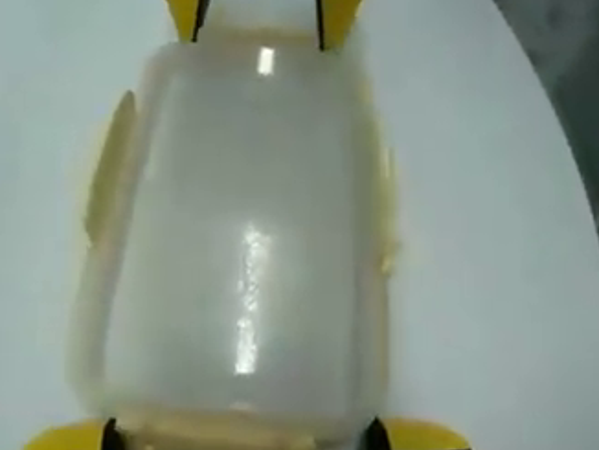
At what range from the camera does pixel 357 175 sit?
6.58 inches

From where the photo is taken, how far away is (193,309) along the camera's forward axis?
0.134 metres

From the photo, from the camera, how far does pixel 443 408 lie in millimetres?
130

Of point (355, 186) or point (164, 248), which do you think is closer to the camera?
point (164, 248)

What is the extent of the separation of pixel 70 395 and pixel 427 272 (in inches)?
5.74

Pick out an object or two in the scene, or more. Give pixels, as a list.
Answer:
- clear plastic food container [239,248]

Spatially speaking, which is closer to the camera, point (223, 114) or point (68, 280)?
point (68, 280)

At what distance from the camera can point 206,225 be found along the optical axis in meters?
0.149

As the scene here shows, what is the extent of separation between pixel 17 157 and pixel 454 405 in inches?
8.82

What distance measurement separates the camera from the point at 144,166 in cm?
15.7

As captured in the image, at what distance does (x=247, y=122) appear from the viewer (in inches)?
6.79

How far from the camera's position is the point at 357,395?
0.422ft

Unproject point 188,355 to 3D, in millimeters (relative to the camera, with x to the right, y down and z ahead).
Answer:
(-38, 46, 127)

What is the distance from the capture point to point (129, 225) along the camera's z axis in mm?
144

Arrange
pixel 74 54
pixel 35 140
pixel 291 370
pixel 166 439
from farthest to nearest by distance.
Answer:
pixel 74 54 > pixel 35 140 > pixel 291 370 > pixel 166 439

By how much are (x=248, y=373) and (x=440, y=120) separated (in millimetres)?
153

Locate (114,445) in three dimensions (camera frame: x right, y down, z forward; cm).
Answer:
(-4.8, 6.0, 8.5)

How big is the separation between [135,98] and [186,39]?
0.140 feet
